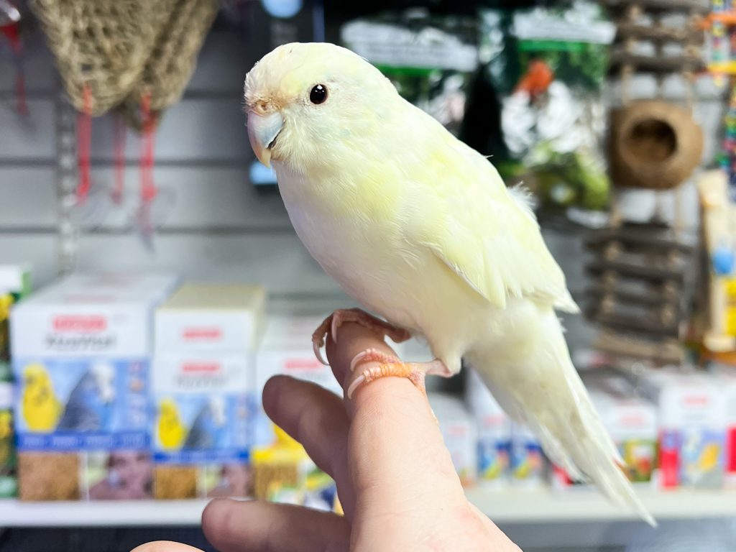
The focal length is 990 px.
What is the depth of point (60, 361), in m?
0.394
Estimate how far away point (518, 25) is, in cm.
40.4
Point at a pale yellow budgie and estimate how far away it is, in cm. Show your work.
Position in the image: (425, 246)
Edge pixels: (267, 54), (650, 522)
Apparent size = √((650 - 267)² + (522 - 54)²) = 605 px
Real size ≈ 17.0 cm
Depth = focal length · real size / apparent size = 990 · 17.0 / 605 = 27.8 cm
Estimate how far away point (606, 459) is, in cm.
32.6
